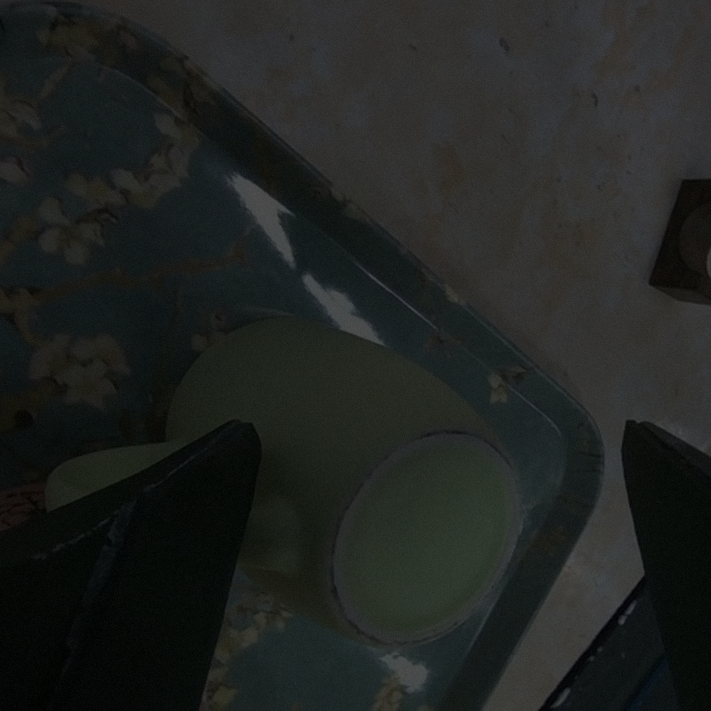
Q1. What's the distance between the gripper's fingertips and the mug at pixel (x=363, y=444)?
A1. 2.0 centimetres.

